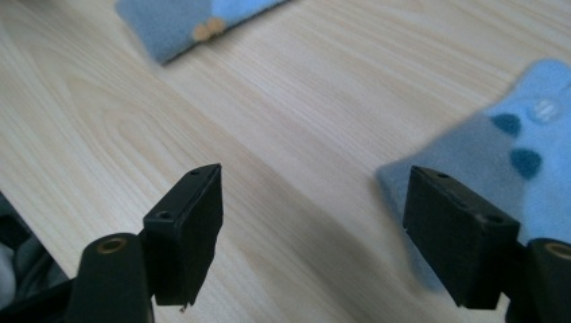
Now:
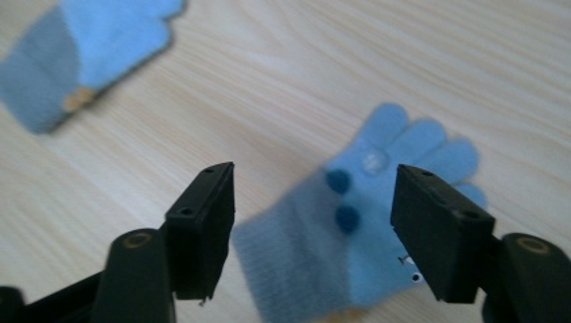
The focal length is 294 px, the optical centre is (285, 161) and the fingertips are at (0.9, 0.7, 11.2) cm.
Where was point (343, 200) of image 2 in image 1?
[515, 143]
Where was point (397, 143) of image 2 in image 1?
[567, 93]
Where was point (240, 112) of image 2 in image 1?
[377, 59]
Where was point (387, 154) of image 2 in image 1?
[560, 101]
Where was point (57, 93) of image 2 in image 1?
[186, 21]
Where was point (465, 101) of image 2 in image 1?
out of view
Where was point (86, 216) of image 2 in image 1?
[197, 149]
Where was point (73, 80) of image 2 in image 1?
[205, 10]
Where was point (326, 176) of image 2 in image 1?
[490, 120]
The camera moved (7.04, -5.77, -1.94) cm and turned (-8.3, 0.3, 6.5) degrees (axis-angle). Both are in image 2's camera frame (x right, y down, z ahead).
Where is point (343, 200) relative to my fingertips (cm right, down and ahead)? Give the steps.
Same point in image 1: (515, 143)
Lens distortion: small
Without the rotation = (515, 143) rotated by (8.3, -0.3, -6.5) degrees = (512, 73)
Disparity in x = 512 - 343 = 169 px
Pixels from centre = 512 - 285 = 227 px
Depth = (focal length * move right - pixels from centre * move ahead) / disparity = (294 * 7.04 - 227 * (-1.94)) / 169 = (2069.76 - (-440.38)) / 169 = 2510.14 / 169 = 14.9 cm
Right of the camera = (x - centre x) * depth / focal length = (343 - 285) * 14.9 / 294 = 2.9 cm
Down from the camera = (y - centre y) * depth / focal length = (200 - 161) * 14.9 / 294 = 2.0 cm
From the fingertips = (right, down, depth) - fingertips = (2.9, 2.0, 14.9) - (0.9, 0.7, 11.2) = (2.0, 1.3, 3.7) cm
Between the fingers? no
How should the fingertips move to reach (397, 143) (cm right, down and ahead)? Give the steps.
Same point in image 1: (567, 93)
Lens distortion: small
Without the rotation = (567, 93) rotated by (8.3, -0.3, -6.5) degrees = (567, 13)
Disparity in x = 567 - 397 = 170 px
Pixels from centre = 567 - 285 = 282 px
Depth = (focal length * move right - pixels from centre * move ahead) / disparity = (294 * 7.04 - 282 * (-1.94)) / 170 = (2069.76 - (-547.08)) / 170 = 2616.84 / 170 = 15.4 cm
Right of the camera = (x - centre x) * depth / focal length = (397 - 285) * 15.4 / 294 = 5.9 cm
Down from the camera = (y - centre y) * depth / focal length = (143 - 161) * 15.4 / 294 = -0.9 cm
From the fingertips = (right, down, depth) - fingertips = (5.9, -0.9, 15.4) - (0.9, 0.7, 11.2) = (5.0, -1.6, 4.2) cm
Between the fingers? no
